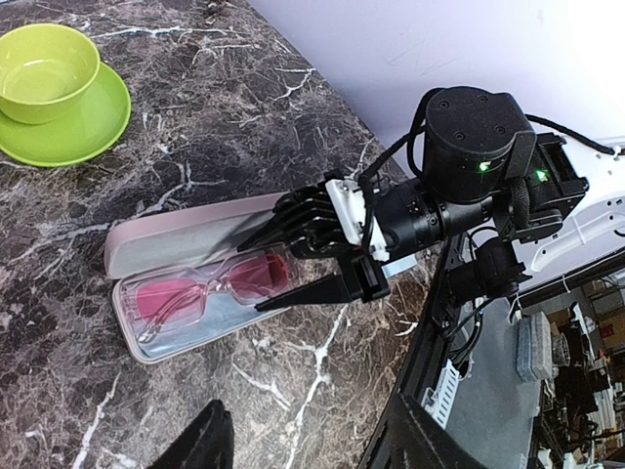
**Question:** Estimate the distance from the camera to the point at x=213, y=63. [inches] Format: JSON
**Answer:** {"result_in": 16.5}

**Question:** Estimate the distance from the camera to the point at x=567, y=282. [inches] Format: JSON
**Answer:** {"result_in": 23.5}

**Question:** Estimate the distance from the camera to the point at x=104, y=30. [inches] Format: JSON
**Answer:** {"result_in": 12.7}

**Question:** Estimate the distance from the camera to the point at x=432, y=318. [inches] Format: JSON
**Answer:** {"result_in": 18.3}

